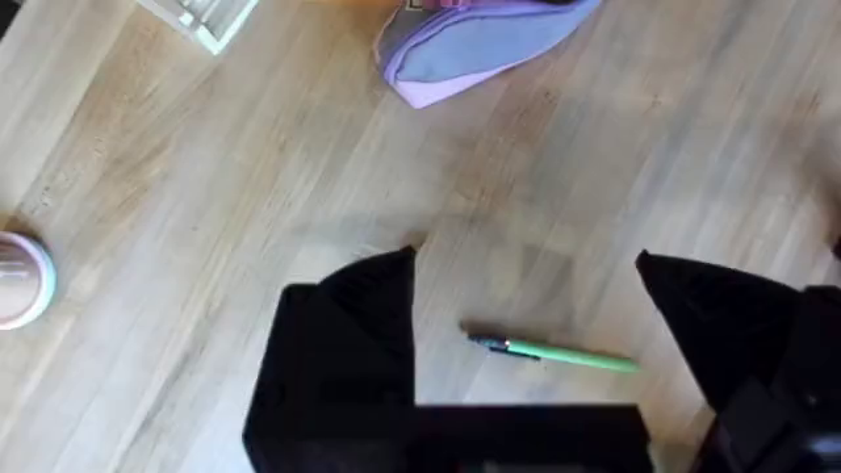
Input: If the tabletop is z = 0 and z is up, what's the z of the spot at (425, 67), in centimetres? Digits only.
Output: 5
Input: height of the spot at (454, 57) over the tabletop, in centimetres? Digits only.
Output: 4
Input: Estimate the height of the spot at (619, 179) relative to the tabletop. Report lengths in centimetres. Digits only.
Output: 0
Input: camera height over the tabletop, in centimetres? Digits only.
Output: 41
